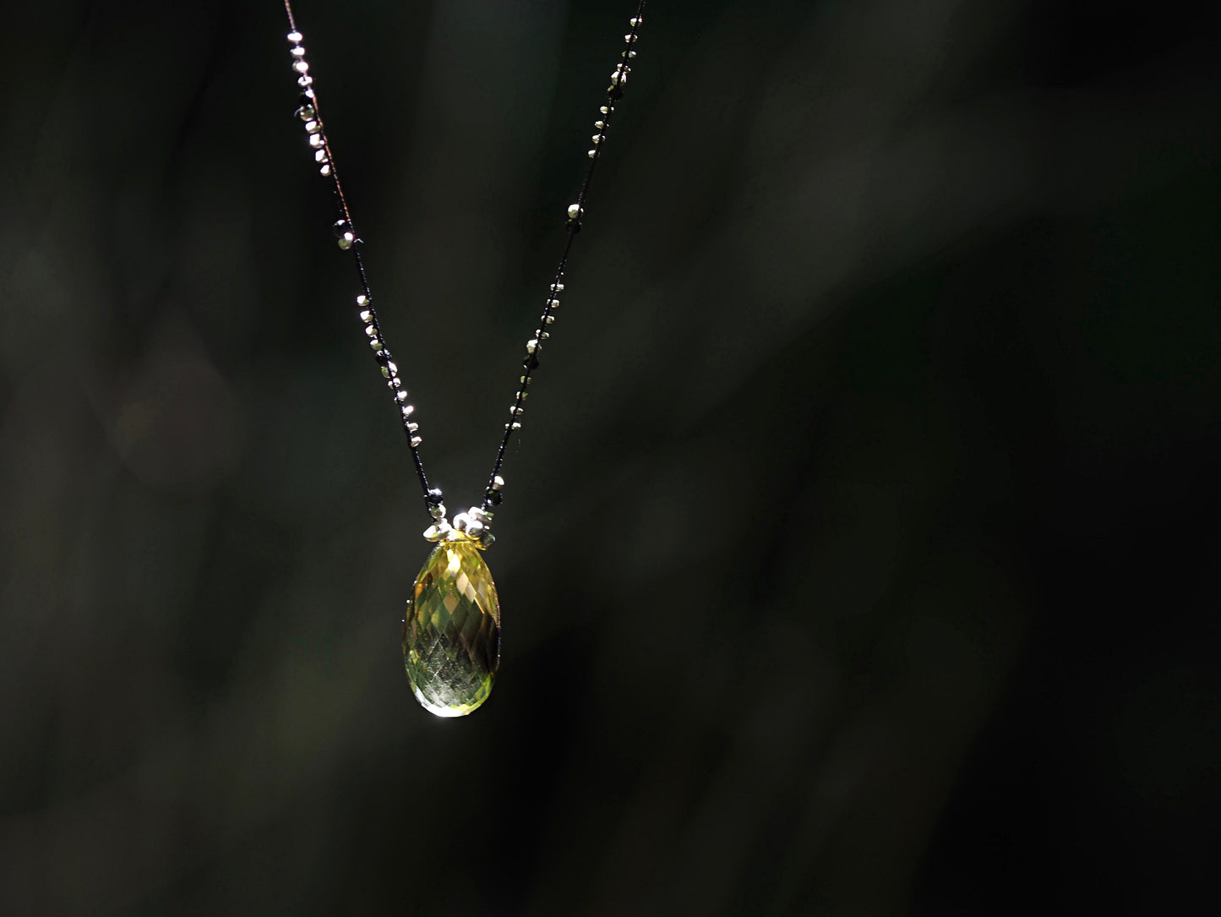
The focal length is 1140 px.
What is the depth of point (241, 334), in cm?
15.7
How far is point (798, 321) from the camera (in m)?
0.164
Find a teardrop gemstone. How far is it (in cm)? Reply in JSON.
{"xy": [452, 630], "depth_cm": 11.6}
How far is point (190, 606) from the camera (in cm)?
16.1
